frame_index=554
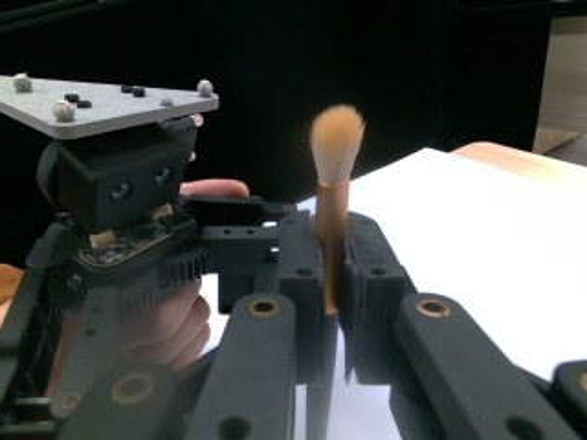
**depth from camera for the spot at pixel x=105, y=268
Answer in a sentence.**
The camera is 5.5 inches from the spot at pixel x=105, y=268.

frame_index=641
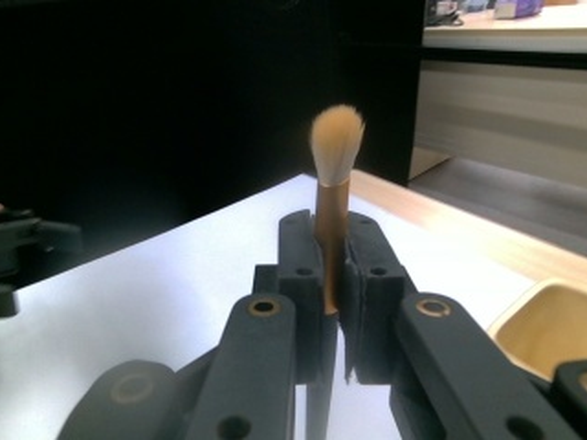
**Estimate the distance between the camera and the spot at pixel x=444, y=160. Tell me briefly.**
Maybe 83.8 inches.

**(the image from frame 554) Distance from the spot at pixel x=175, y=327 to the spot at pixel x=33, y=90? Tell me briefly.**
About 4.2 inches, straight-line.

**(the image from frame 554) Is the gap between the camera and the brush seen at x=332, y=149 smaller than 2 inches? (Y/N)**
N

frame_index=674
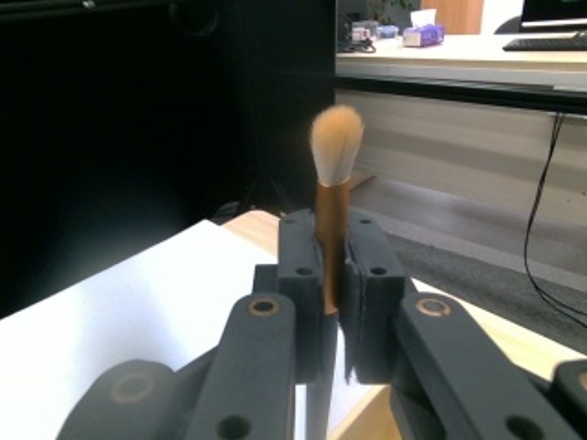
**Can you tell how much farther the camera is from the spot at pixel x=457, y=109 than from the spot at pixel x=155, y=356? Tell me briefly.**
Estimated 37.2 inches.

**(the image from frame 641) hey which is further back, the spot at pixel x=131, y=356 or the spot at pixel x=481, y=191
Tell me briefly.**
The spot at pixel x=481, y=191.

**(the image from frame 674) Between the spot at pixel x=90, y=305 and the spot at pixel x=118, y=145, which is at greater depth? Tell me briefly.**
Looks like the spot at pixel x=118, y=145.

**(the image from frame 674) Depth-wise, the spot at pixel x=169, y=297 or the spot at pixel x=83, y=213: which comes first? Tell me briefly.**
Should be the spot at pixel x=169, y=297.

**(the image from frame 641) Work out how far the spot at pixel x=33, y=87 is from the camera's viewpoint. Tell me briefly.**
Looks like 35.5 inches.

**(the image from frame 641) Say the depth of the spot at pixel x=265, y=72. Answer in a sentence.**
That's 49.8 inches.

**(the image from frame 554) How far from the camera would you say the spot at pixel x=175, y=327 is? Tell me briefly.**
Close to 6.9 inches.

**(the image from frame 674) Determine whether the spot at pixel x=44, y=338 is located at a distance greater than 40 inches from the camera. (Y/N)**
N

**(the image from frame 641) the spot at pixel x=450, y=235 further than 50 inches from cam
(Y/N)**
N

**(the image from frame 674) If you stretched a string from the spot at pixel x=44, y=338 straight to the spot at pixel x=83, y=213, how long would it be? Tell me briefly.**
Close to 29.1 inches.

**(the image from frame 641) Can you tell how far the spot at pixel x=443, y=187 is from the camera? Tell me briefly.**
Around 76.1 inches.

